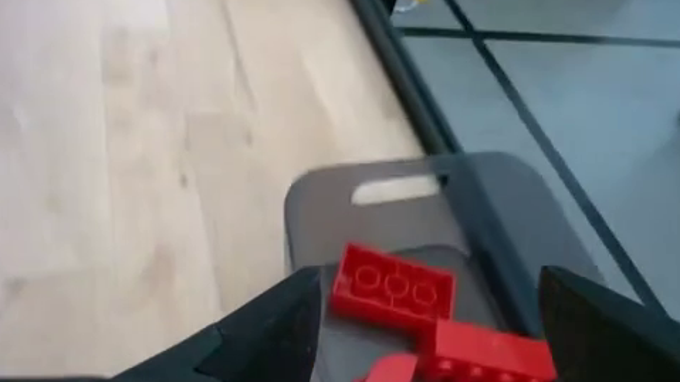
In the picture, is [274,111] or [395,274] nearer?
[395,274]

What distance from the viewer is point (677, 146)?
184.4cm

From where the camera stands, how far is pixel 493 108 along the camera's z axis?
172.5cm

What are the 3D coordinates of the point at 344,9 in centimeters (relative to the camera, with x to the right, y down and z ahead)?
(0.5, -16.4, 42.3)

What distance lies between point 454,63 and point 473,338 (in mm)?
1771

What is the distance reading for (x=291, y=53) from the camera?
0.371 m

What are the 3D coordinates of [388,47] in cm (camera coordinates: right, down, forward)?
(4.1, -11.7, 38.0)

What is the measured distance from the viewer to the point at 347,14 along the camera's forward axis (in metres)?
0.418

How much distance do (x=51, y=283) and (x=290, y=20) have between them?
26.6 centimetres

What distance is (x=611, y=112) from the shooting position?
1.879 m

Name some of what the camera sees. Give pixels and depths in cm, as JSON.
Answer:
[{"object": "red studded bricks", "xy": [392, 286], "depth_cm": 24.0}]

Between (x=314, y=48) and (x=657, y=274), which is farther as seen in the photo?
(x=657, y=274)

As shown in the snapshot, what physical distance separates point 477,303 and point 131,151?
0.737 feet

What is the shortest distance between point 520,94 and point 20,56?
1792 millimetres

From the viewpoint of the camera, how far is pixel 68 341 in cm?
21.8

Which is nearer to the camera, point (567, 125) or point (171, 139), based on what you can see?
point (171, 139)

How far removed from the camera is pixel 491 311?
0.866 feet

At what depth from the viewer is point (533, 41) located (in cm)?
209.0
